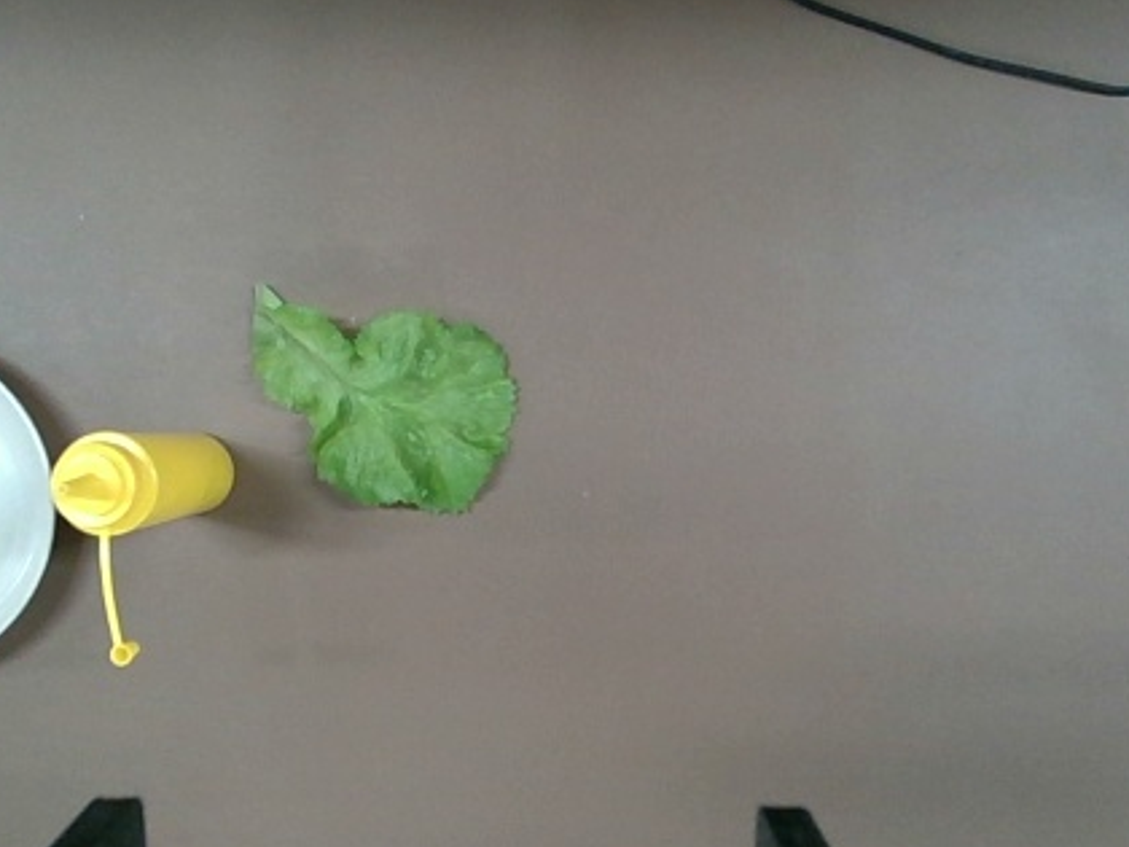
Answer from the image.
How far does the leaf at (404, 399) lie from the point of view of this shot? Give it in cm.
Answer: 59.8
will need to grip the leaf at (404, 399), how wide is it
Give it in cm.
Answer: 14.3
